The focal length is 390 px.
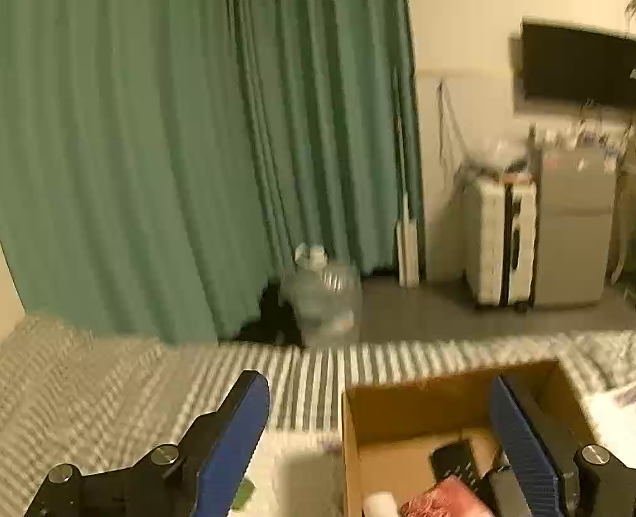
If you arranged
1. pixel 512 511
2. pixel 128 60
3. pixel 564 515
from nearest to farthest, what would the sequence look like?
pixel 564 515 < pixel 512 511 < pixel 128 60

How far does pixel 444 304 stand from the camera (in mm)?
1963

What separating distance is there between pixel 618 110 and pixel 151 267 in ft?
7.766

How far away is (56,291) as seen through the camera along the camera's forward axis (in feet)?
3.034

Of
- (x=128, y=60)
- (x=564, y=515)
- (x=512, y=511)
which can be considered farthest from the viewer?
(x=128, y=60)

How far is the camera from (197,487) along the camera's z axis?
66 millimetres

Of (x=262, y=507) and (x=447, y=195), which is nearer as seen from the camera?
(x=262, y=507)

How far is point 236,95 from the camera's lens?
1989 mm

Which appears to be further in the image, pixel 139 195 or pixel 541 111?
pixel 541 111

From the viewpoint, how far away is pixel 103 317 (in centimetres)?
111.4

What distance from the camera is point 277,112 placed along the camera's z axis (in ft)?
6.919

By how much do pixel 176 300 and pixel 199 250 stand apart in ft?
0.931

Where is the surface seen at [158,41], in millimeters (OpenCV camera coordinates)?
(-670, -858, 1286)

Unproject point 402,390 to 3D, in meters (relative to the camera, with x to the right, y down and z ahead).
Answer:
(0.077, 0.123, 0.342)

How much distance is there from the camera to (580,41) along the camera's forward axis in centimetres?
142.5

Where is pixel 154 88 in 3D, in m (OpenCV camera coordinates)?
(-0.648, -0.649, 1.305)

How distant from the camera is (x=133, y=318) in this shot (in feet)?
3.998

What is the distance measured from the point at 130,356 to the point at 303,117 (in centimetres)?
178.3

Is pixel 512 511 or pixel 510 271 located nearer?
pixel 512 511

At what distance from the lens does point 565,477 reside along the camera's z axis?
0.058m

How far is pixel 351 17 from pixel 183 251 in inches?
58.88

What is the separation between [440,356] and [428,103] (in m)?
1.696

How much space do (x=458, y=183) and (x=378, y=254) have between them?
2.112ft
